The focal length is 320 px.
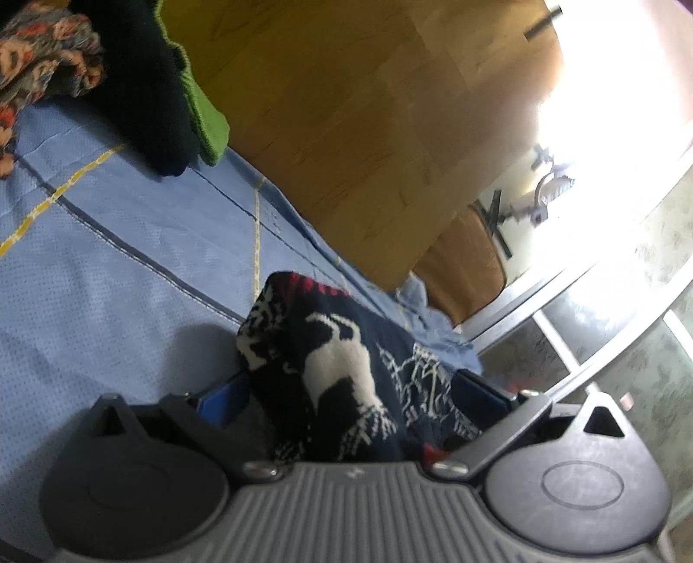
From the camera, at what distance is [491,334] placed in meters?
0.821

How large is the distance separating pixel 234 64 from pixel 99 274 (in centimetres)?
32.9

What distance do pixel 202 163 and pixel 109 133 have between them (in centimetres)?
12.6

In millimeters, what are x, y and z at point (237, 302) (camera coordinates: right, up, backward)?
(-80, -5, -214)

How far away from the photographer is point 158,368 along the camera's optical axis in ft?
0.424

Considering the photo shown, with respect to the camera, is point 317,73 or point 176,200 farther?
point 317,73

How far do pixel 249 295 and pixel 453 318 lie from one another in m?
0.644

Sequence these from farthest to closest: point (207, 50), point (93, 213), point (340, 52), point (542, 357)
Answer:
point (542, 357) > point (340, 52) > point (207, 50) > point (93, 213)

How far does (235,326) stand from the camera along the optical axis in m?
0.198

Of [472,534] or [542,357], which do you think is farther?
[542,357]

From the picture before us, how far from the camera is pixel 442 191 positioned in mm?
521

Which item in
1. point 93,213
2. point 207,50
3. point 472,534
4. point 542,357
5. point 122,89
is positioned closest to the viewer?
point 472,534

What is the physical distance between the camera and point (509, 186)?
0.568 meters

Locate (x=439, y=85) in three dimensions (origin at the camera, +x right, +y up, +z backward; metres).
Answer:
(0.128, 0.311, -0.391)

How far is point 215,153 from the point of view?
0.927 ft

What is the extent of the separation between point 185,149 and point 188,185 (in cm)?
4.0

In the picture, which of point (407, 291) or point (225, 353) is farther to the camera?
point (407, 291)

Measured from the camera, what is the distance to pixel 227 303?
0.205 meters

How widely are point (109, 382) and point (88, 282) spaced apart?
0.051 meters

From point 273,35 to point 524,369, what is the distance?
33.92 inches

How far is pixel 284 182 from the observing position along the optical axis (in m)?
0.434

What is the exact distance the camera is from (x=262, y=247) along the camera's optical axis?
0.984 feet

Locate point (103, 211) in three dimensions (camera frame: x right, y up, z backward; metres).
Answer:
(-0.146, 0.050, -0.144)
